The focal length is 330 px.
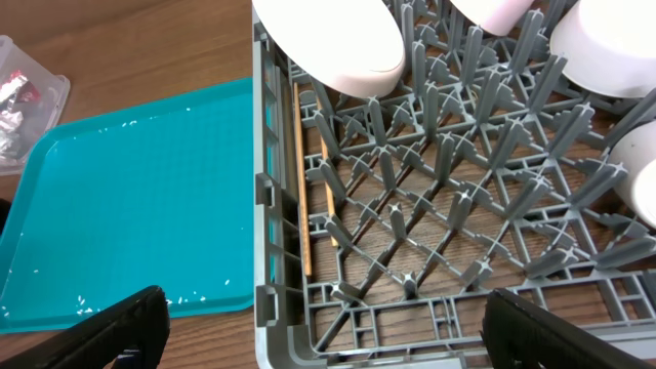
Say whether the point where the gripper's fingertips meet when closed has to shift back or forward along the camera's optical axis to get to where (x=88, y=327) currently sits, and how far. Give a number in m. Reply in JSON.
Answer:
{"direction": "back", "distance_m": 0.027}

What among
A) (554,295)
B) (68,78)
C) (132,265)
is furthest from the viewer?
(68,78)

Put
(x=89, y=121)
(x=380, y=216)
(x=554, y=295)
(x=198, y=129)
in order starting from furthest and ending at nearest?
(x=89, y=121), (x=198, y=129), (x=380, y=216), (x=554, y=295)

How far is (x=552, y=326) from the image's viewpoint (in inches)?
2.72

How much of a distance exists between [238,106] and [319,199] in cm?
19.2

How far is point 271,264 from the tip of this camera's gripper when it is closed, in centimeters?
20.1

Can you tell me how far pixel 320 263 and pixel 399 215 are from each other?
0.340 feet

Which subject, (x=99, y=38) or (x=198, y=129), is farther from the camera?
(x=99, y=38)

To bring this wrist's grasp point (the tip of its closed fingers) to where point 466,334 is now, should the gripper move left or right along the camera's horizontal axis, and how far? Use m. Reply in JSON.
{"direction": "right", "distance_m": 0.122}

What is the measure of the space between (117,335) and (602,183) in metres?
0.304

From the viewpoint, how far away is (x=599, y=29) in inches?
10.90

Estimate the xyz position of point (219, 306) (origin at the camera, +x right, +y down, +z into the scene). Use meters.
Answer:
(-0.109, 0.129, 0.344)

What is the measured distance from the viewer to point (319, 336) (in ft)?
1.034

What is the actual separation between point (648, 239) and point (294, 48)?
0.966 feet

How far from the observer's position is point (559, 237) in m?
0.273

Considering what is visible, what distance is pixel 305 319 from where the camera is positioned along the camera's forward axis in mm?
316

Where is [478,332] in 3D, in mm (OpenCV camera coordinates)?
(131, 128, 283)

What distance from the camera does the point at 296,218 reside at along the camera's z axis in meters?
0.364

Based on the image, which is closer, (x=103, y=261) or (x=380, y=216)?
(x=380, y=216)

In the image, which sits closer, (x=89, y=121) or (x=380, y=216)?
(x=380, y=216)

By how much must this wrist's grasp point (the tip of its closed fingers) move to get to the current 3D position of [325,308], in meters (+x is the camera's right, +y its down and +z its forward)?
(0.001, 0.087, 0.228)

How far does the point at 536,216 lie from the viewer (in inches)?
12.10

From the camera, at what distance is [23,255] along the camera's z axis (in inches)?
18.14

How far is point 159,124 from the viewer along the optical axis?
0.492 metres

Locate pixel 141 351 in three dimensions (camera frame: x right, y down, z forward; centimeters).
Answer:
(-4.6, 4.2, 8.3)

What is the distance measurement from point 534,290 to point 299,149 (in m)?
0.266

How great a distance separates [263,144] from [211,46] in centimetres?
32.1
